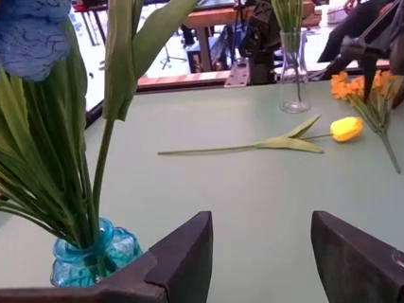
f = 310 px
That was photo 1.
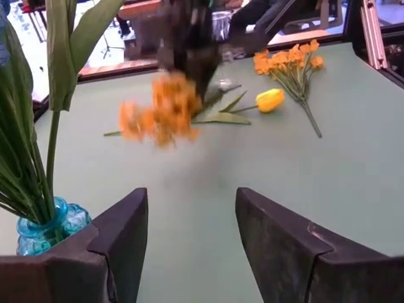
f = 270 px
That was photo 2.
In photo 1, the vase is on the left.
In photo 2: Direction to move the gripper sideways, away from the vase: right.
